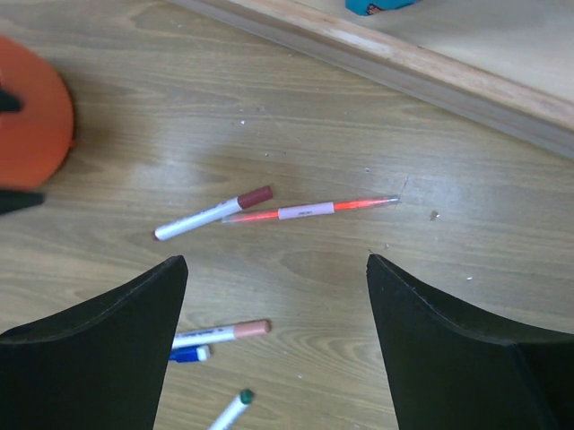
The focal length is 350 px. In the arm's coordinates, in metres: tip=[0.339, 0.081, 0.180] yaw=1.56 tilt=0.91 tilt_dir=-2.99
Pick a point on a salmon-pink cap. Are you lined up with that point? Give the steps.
Salmon-pink cap: at (260, 327)
Where the gripper would land if lowered vertically: (319, 242)
Gap right in the image ≈ -0.053 m
Gap up in the image ≈ -0.076 m
Image right, in the arm's axes = (cos(yaw), sin(yaw)) = (cos(1.56), sin(1.56)) = (0.011, 1.000)
Image up, in the arm's axes = (-sin(yaw), cos(yaw)) = (-1.000, 0.011)
Move = gap right × image right + gap up × image up = -0.053 × (0.011, 1.000) + (-0.076) × (-1.000, 0.011) = (0.075, -0.054) m
Target = tip + move = (0.339, 0.081) + (0.075, -0.054) = (0.414, 0.027) m
Distance to move = √(0.075² + (-0.054)²) = 0.092 m
Lined up (within 0.02 m)? 0.092 ≥ 0.02, so no
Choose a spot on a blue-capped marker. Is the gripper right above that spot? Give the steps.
Blue-capped marker: at (188, 354)
Where the gripper would land if lowered vertically: (319, 242)
Gap right in the image ≈ -0.123 m
Gap up in the image ≈ -0.104 m
Image right, in the arm's axes = (cos(yaw), sin(yaw)) = (cos(1.56), sin(1.56)) = (0.011, 1.000)
Image up, in the arm's axes = (-sin(yaw), cos(yaw)) = (-1.000, 0.011)
Move = gap right × image right + gap up × image up = -0.123 × (0.011, 1.000) + (-0.104) × (-1.000, 0.011) = (0.103, -0.124) m
Target = tip + move = (0.339, 0.081) + (0.103, -0.124) = (0.442, -0.043) m
Distance to move = √(0.103² + (-0.124)²) = 0.161 m
Lined up (within 0.02 m)? 0.161 ≥ 0.02, so no
